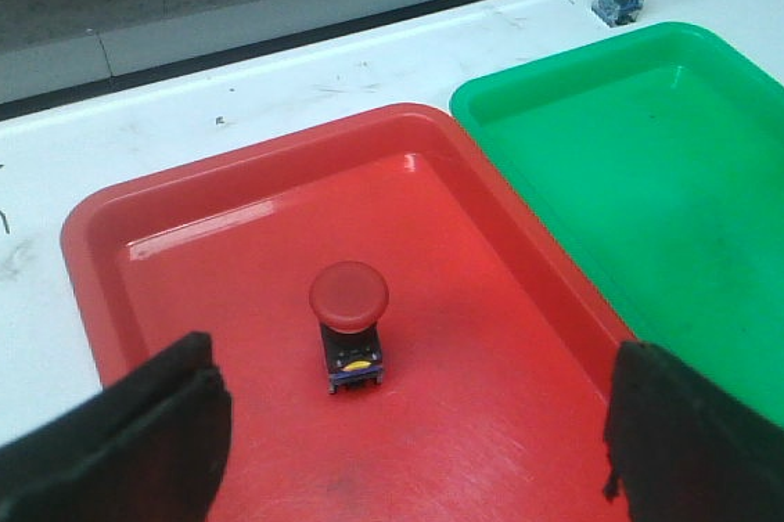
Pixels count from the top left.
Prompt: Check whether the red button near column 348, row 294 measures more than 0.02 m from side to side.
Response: Yes.

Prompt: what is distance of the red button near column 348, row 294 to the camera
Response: 32.2 cm.

